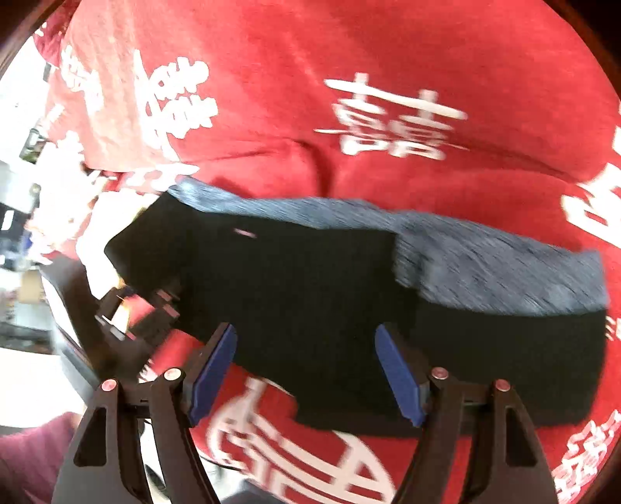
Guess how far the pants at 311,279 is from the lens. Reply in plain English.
The pants at 311,279 appears at a camera distance of 229 millimetres.
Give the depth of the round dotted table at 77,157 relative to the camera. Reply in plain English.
I don't see any round dotted table in this image.
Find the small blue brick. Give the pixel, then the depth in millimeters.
I can't answer that: there isn't a small blue brick in the photo.
